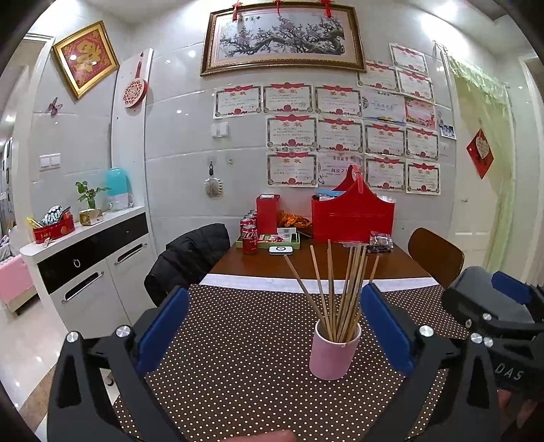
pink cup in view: True.
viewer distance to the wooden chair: 77.6 centimetres.
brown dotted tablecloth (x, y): (245,340)
